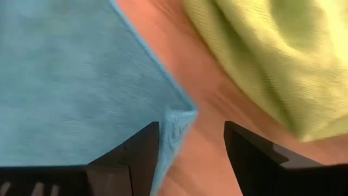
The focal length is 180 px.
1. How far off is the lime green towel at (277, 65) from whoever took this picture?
The camera is 4.1 inches from the lime green towel at (277, 65).
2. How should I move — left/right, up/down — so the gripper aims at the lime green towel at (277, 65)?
It needs 1.9 inches to the right and 1.5 inches up.
